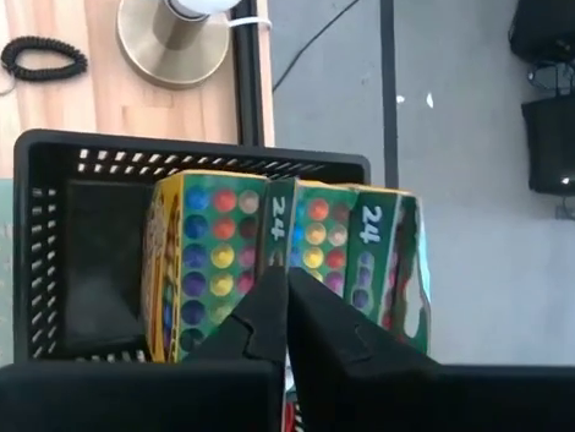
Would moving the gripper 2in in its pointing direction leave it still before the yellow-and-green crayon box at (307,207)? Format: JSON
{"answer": false}
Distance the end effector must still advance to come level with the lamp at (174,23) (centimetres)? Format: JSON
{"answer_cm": 23.5}
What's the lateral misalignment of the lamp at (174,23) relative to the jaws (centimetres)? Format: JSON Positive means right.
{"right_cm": -7.1}
